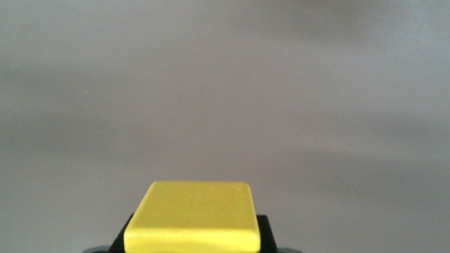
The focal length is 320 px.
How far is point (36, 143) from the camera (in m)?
0.454
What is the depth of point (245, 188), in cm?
15.8
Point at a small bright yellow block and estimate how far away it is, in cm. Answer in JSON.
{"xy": [191, 234], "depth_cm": 12.2}
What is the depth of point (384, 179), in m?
0.439
